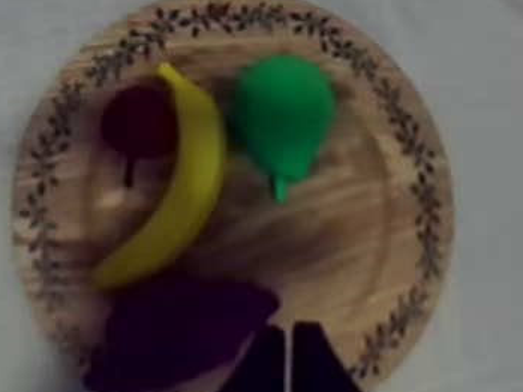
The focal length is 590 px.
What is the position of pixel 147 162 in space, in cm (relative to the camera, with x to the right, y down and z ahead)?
(-7.5, -2.2, 38.1)

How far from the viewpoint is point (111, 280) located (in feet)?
1.149

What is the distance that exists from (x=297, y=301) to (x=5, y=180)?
213 millimetres

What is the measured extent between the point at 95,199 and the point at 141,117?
65 millimetres

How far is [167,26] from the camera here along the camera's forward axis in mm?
384

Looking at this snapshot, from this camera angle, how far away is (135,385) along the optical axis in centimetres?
34.9

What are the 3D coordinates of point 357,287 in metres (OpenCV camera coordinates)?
(0.066, 0.064, 0.398)

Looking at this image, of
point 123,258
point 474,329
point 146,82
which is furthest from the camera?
point 474,329

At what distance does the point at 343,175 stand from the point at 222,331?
137 millimetres

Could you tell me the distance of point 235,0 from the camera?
0.393 metres

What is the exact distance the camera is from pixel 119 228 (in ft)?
1.226

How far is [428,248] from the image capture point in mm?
405

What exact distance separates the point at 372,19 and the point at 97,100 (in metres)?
0.209

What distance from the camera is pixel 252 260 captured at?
0.390 meters

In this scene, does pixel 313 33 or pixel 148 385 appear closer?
pixel 148 385

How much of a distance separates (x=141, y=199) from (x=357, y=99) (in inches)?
6.51

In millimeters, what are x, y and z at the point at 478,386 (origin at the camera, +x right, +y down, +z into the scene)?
(170, 152, 421)

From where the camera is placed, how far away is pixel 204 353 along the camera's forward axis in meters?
0.356

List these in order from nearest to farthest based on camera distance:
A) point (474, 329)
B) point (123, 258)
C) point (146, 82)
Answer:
point (123, 258)
point (146, 82)
point (474, 329)

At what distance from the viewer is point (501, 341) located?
0.427 meters

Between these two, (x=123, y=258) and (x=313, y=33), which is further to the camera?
(x=313, y=33)

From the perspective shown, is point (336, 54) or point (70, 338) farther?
point (336, 54)

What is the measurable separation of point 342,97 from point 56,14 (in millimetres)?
211
